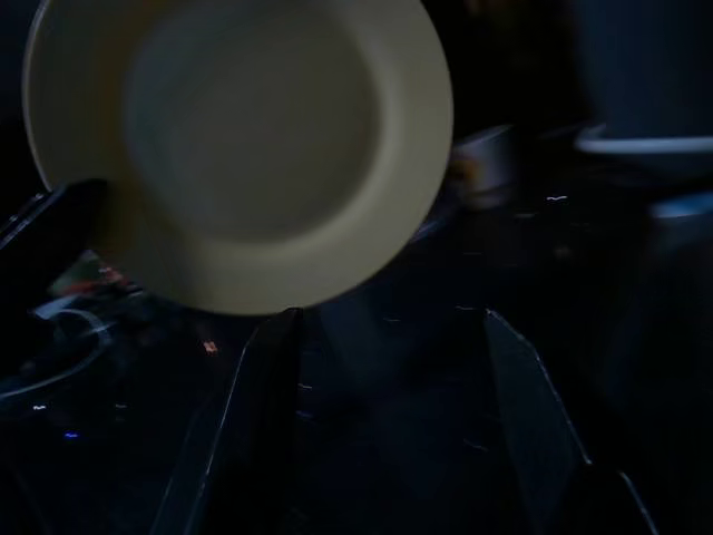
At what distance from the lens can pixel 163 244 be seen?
0.25 metres

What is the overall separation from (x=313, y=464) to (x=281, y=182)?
6.01 inches

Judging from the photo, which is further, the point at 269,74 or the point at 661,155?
the point at 661,155

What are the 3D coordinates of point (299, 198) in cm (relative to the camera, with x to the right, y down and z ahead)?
(-3.1, -3.4, 26.4)

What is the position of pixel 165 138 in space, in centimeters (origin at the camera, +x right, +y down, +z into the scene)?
(-9.7, -6.2, 23.5)

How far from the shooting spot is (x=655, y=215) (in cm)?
35.4

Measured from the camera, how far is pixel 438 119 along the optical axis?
0.857 feet

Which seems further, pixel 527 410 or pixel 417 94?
pixel 417 94

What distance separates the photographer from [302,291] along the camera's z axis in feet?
0.88

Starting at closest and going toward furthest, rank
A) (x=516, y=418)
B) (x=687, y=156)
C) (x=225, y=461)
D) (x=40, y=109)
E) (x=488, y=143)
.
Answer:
(x=225, y=461), (x=516, y=418), (x=40, y=109), (x=687, y=156), (x=488, y=143)

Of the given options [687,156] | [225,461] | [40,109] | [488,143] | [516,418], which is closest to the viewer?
[225,461]

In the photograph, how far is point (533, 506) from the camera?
76 millimetres

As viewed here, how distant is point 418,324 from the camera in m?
0.32

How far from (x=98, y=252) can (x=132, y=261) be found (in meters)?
0.02

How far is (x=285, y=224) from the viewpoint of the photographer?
10.54 inches

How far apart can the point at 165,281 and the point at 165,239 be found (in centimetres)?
2.4

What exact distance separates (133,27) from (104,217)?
96mm

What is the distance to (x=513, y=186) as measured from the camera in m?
0.51

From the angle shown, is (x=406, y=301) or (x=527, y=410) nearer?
(x=527, y=410)

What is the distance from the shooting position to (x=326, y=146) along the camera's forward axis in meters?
0.26

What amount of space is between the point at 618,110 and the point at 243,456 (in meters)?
0.41

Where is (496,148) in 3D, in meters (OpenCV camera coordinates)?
(0.157, -0.119, 0.493)

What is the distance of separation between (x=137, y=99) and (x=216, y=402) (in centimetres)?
20.2
